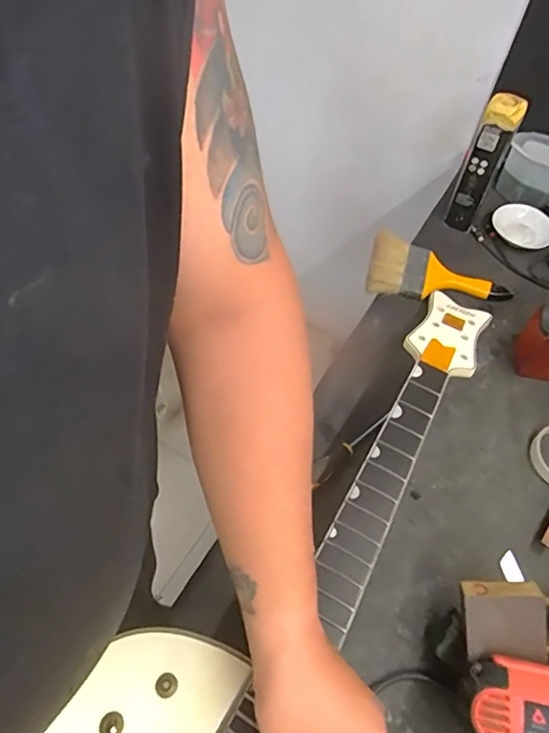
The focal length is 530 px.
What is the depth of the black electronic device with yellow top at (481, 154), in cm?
82.5
